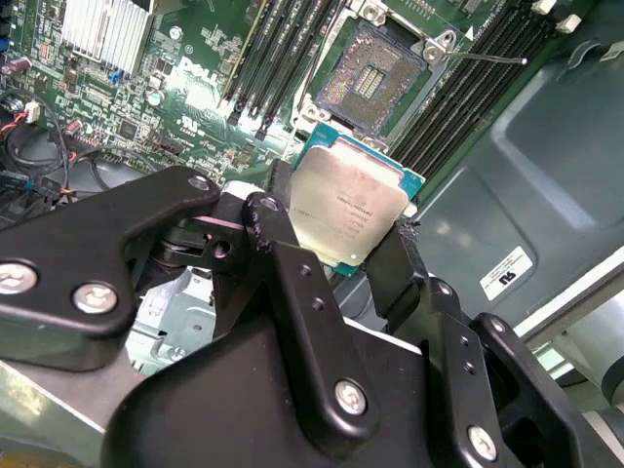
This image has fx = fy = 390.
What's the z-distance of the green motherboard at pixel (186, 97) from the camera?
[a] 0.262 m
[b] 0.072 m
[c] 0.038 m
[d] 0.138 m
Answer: a
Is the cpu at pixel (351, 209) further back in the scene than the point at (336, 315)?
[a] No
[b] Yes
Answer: b
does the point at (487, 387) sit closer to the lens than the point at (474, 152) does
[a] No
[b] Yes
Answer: b
